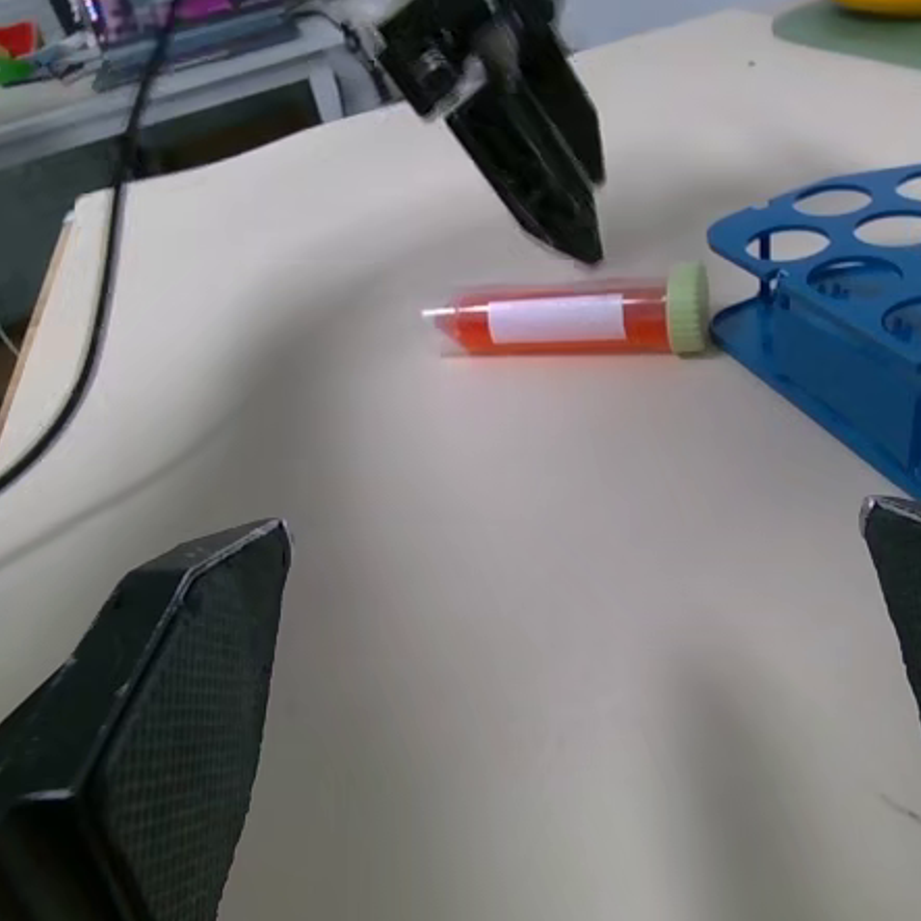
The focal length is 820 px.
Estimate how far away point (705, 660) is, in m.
0.20
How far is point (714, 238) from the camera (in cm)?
28.9
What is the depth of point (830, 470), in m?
0.25
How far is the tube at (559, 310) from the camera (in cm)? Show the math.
Actual span ≈ 11.4 cm
Edges: (425, 310), (709, 310)
Span in pixels = 709 - 425 = 284 px
Distance from the camera = focal length × actual span / span in pixels = 820 × 11.4 / 284 = 32.9 cm
